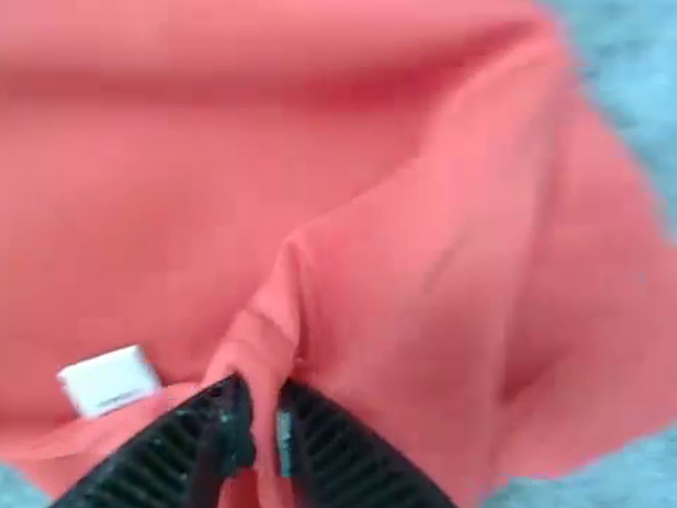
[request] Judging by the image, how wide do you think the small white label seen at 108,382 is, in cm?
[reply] 1.4
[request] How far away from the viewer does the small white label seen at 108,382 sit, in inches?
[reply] 6.2
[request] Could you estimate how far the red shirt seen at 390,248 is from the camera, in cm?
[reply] 14.8
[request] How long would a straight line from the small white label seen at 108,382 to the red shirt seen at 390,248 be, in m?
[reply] 0.075
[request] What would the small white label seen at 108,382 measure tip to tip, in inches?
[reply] 0.9
